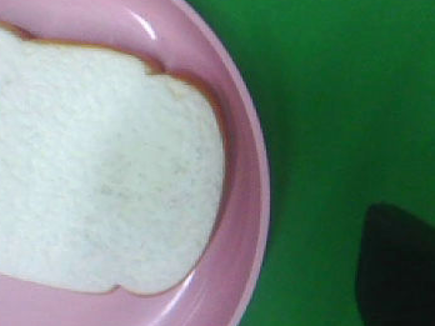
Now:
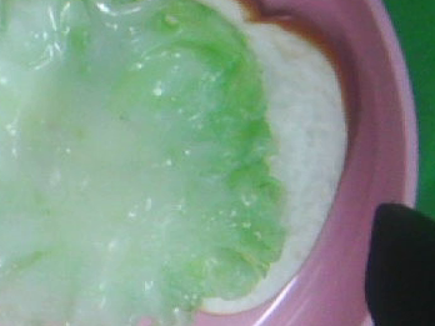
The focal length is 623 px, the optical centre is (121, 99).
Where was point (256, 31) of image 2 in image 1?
[155, 81]
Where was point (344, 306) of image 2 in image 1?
[235, 282]
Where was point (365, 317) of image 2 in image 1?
[248, 285]
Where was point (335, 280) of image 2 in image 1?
[230, 264]
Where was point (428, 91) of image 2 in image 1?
[289, 125]
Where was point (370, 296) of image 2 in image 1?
on the gripper
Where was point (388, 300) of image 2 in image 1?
on the gripper
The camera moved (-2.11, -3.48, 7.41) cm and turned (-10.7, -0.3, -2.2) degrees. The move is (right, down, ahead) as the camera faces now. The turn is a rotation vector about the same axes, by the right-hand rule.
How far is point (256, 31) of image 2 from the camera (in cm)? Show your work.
In image 1: (155, 81)
Lens distortion: small
With the camera's turn undone = (155, 81) rotated by (10.7, 0.3, 2.2) degrees = (162, -36)
Parallax in x = 162 − 256 = -94 px
Pixels from centre = 162 − 121 = 41 px
Depth = (focal length × move right − pixels from centre × move ahead) ÷ parallax = (623 × (-2.11) − 41 × 7.41) ÷ (-94) = (-1314.53 − 303.81) ÷ (-94) = -1618.34 ÷ (-94) = 17.2 cm
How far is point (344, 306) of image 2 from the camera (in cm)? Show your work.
In image 1: (235, 282)
Lens distortion: small
With the camera's turn undone = (235, 282) rotated by (10.7, 0.3, 2.2) degrees = (229, 165)
Parallax in y = 165 − 306 = -141 px
Pixels from centre = 165 − 99 = 66 px
Depth = (focal length × move down − pixels from centre × move ahead) ÷ parallax = (623 × (-3.48) − 66 × 7.41) ÷ (-141) = (-2168.04 − 489.06) ÷ (-141) = -2657.1 ÷ (-141) = 18.8 cm
